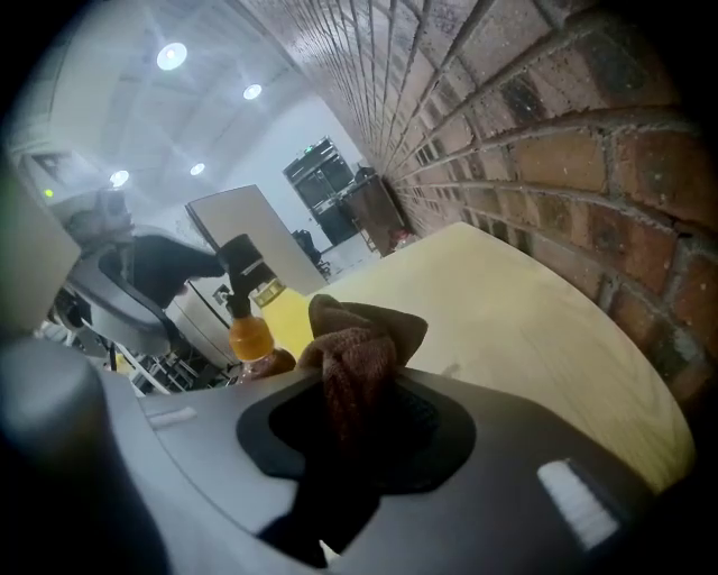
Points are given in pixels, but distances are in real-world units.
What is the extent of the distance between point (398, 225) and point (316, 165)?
416.9cm

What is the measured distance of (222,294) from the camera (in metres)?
1.413

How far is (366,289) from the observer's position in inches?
15.49

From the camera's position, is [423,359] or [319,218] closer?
[423,359]

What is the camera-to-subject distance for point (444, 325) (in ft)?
0.647

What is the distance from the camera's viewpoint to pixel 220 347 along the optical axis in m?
2.201

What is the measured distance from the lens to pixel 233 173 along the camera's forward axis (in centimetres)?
403.1

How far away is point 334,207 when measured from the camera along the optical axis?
4.986 m

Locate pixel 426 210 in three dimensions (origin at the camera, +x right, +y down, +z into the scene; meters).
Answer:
(0.324, -0.341, 0.758)

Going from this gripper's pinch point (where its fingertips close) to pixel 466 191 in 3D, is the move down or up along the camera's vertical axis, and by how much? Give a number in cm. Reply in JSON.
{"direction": "up", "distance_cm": 24.2}

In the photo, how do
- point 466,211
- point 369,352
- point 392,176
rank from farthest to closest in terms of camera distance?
1. point 392,176
2. point 466,211
3. point 369,352

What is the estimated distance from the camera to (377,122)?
611 mm

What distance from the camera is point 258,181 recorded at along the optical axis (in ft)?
14.213

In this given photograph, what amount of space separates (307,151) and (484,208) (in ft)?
18.431

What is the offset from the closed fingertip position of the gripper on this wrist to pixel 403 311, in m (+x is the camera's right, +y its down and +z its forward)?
(0.076, -0.004, 0.156)

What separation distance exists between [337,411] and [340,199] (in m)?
5.482

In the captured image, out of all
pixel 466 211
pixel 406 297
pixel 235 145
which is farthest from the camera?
pixel 235 145

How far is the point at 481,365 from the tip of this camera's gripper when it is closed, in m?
0.130

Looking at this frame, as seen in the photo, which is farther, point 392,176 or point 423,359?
point 392,176

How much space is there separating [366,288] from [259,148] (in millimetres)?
6124

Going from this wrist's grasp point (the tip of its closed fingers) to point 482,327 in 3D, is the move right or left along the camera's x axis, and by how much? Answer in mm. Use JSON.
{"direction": "right", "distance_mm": 145}

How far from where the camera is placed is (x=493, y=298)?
0.599ft

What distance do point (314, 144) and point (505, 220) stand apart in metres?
5.667

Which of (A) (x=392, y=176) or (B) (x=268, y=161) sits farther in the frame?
(B) (x=268, y=161)

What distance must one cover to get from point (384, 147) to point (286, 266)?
151.6 centimetres

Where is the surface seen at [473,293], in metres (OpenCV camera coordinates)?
(0.156, 0.018, 0.207)

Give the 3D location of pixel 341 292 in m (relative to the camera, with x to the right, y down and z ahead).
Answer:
(-0.049, 0.031, 0.452)
